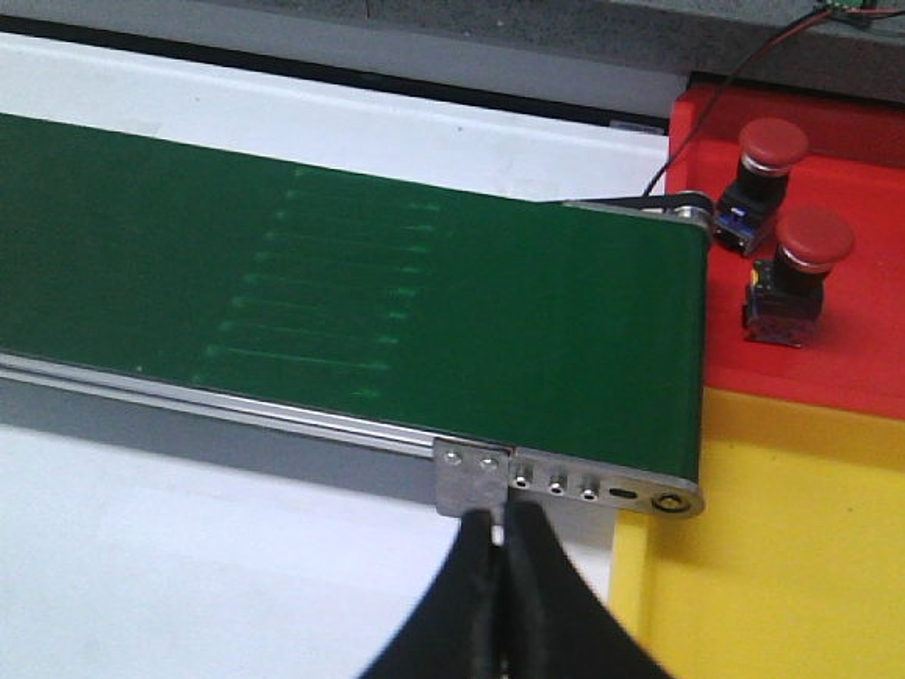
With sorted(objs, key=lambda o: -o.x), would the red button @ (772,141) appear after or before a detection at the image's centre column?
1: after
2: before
2

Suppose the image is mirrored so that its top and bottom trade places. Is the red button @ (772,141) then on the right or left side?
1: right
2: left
1

